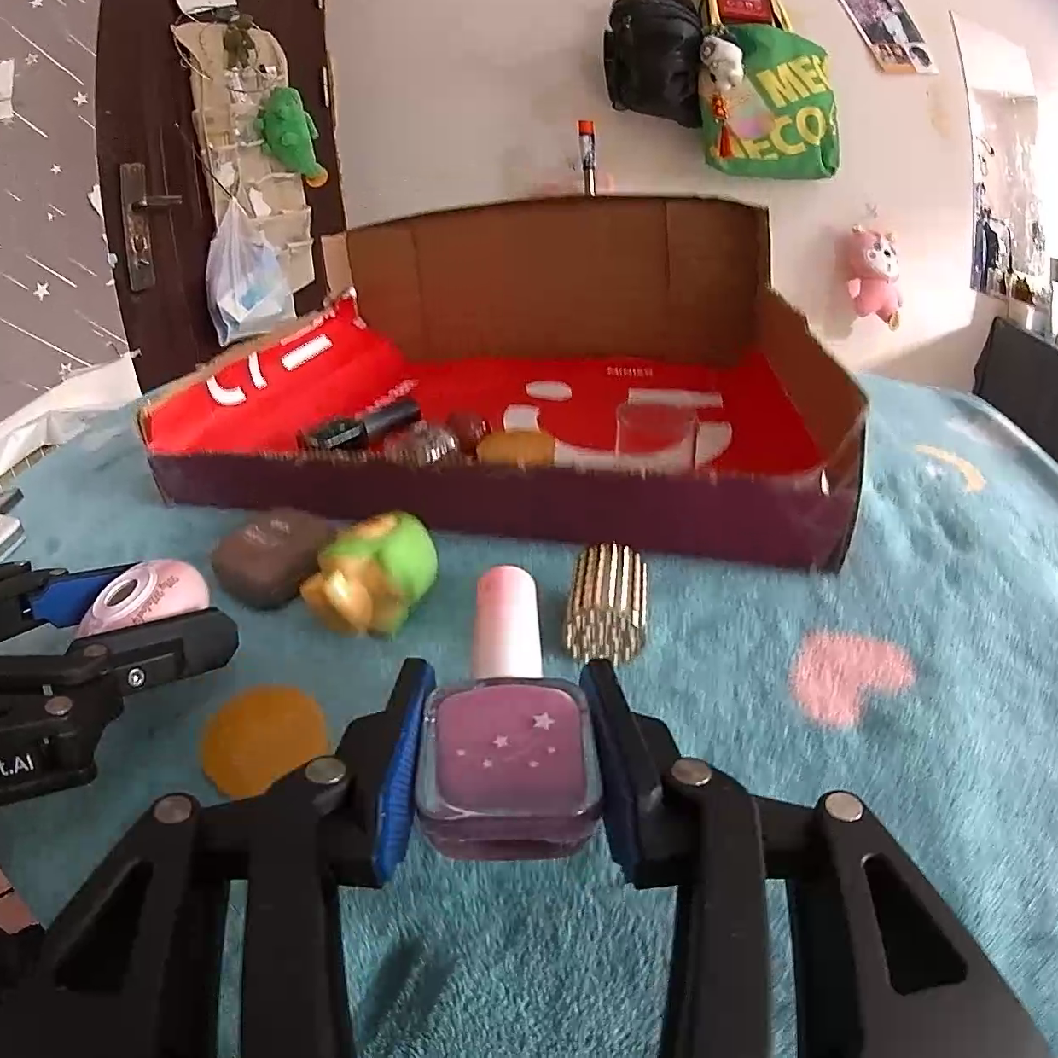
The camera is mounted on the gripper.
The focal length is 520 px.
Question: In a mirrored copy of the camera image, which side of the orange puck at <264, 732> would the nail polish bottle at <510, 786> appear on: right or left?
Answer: Left.

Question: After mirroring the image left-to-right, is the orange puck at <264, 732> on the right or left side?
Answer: Right.

